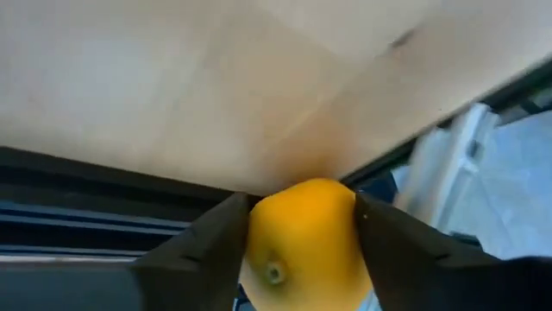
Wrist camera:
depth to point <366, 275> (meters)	0.099
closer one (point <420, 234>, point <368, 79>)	point <420, 234>
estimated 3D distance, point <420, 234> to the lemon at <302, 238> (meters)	0.036
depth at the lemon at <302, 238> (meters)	0.091
